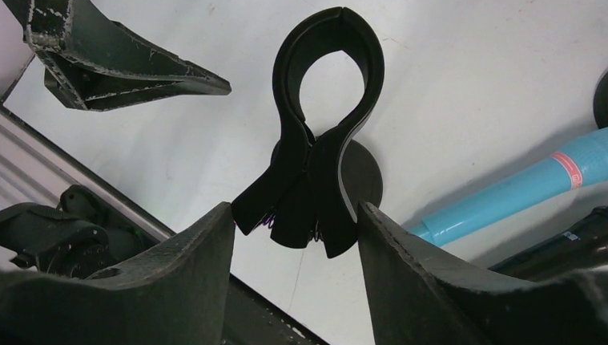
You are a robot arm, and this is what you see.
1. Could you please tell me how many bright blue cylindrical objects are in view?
Just one
2. How far away from the viewer does the point at (3, 238) sit in cm? Roughly is fine.
24
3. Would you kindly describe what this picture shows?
Two dark gripper fingers reach towards a black clip with a round loop over a white surface, with a blue cylinder with a red band to the right and a black pointed object at the upper left.
4. Taking depth into account, what's the distance between the spot seen at (572, 244) and the spring clip seen at (326, 115) in cm? Roughly is fine.
26
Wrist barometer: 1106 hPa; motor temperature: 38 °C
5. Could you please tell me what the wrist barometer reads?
The wrist barometer reads 1106 hPa.
6. What's the z-distance of the spring clip seen at (326, 115) from the camera in cm? Roughly is fine.
38
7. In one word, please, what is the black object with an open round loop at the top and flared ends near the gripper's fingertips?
Clip
